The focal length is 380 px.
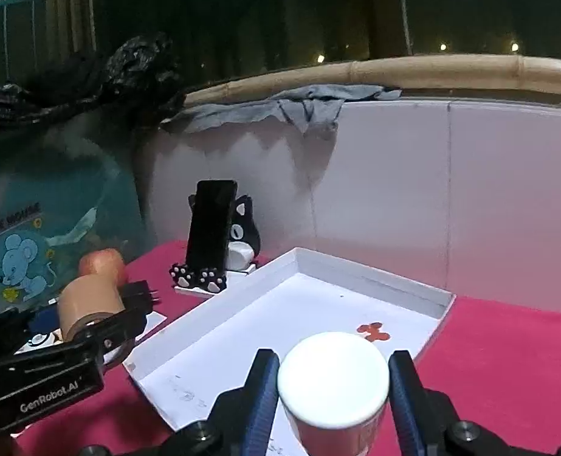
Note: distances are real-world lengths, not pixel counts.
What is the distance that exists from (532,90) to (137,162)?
70.0 cm

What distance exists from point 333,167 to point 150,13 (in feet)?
2.15

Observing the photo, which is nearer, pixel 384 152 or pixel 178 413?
pixel 178 413

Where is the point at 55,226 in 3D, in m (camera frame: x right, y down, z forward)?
(-0.375, -0.010, 0.538)

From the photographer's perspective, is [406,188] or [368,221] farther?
[368,221]

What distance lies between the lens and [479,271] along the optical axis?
41.7 cm

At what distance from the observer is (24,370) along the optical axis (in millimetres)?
148

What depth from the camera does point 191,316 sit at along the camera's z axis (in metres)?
0.43

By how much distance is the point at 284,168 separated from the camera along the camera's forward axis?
0.54 metres

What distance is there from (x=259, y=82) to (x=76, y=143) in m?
0.32

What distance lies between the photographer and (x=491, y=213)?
1.267 ft

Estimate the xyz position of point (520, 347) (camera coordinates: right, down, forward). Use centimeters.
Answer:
(25.9, 12.8, 33.0)

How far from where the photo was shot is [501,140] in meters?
0.35

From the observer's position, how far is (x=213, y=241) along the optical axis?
0.55 meters

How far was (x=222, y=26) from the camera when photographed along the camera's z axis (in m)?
0.67

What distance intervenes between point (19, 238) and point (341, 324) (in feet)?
1.63

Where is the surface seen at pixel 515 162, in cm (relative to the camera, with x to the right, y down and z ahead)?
(25.6, -7.8, 35.0)

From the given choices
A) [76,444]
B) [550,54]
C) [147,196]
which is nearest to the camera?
[76,444]

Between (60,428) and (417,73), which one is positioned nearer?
(60,428)

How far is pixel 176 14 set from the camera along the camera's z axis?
720 mm

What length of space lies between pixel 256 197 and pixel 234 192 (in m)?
0.05

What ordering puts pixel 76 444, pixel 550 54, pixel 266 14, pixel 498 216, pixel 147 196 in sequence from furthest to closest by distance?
1. pixel 147 196
2. pixel 266 14
3. pixel 550 54
4. pixel 498 216
5. pixel 76 444

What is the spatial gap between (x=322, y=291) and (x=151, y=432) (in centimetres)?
29.0
